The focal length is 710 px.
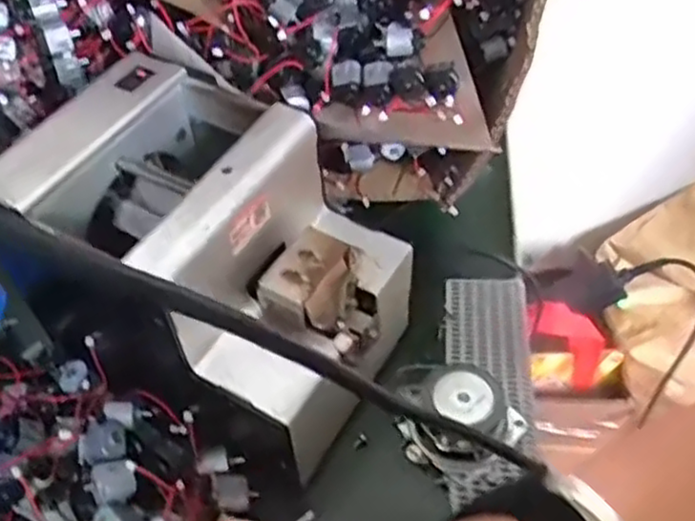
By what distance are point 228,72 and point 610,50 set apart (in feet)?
2.789

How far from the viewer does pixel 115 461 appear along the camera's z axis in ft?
1.182

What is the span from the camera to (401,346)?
0.439 m

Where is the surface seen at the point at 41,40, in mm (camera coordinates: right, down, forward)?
(-195, -140, 446)

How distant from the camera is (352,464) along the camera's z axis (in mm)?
390

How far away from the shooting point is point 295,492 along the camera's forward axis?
37.9 centimetres

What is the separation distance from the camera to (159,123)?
1.247 feet

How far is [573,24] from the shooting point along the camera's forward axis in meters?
1.137

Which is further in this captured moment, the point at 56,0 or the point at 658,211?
the point at 658,211

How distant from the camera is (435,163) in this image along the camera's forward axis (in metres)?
0.484

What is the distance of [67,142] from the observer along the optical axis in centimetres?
34.2

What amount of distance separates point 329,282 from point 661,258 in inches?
28.24

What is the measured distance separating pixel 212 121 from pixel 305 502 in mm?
213

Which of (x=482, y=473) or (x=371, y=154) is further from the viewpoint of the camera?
(x=371, y=154)

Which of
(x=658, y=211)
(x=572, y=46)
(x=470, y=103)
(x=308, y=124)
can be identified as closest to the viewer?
(x=308, y=124)

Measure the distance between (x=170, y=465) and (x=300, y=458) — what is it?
0.069 metres

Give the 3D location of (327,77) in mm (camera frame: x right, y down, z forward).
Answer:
(-12, -113, 440)

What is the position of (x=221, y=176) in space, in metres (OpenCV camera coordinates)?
(-0.058, -0.039, 0.328)

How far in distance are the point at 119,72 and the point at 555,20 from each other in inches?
37.32

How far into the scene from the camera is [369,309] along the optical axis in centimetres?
37.2

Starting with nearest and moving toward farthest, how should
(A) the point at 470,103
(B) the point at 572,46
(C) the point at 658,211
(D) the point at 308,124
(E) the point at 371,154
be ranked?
(D) the point at 308,124
(A) the point at 470,103
(E) the point at 371,154
(C) the point at 658,211
(B) the point at 572,46

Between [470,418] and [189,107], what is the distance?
0.227 meters

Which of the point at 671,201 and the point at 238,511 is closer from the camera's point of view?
the point at 238,511
